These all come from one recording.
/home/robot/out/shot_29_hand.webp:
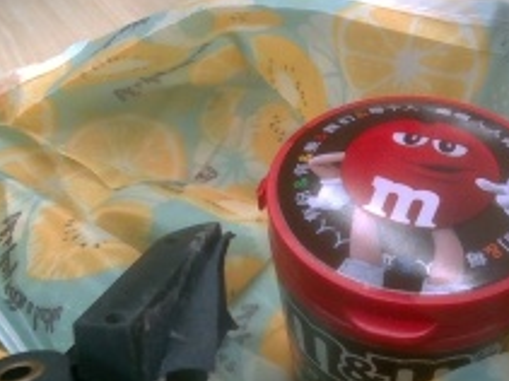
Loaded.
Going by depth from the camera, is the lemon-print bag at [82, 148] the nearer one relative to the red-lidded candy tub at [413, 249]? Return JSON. {"result": false}
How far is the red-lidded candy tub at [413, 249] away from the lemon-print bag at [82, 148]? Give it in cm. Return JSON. {"result_cm": 16.6}
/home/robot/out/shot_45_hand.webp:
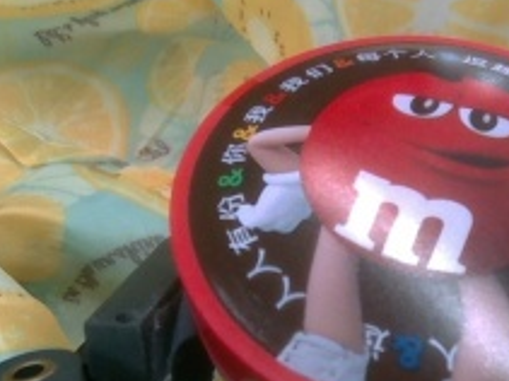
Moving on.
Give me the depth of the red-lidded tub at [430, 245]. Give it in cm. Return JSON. {"result_cm": 6.0}
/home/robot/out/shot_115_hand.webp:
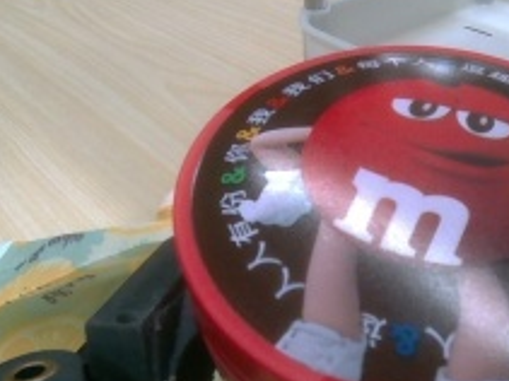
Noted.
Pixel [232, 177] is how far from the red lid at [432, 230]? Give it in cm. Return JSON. {"result_cm": 2.7}
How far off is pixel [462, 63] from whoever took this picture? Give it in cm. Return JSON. {"result_cm": 8.7}
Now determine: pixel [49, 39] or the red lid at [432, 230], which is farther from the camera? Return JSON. {"result": "pixel [49, 39]"}
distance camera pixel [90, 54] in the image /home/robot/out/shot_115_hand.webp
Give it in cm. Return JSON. {"result_cm": 44.2}
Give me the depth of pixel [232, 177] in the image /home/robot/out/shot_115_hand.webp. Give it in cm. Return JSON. {"result_cm": 7.2}
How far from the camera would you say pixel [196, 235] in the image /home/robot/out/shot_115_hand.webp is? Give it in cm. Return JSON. {"result_cm": 6.6}
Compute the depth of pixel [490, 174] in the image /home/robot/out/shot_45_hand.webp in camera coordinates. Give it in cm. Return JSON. {"result_cm": 6.4}
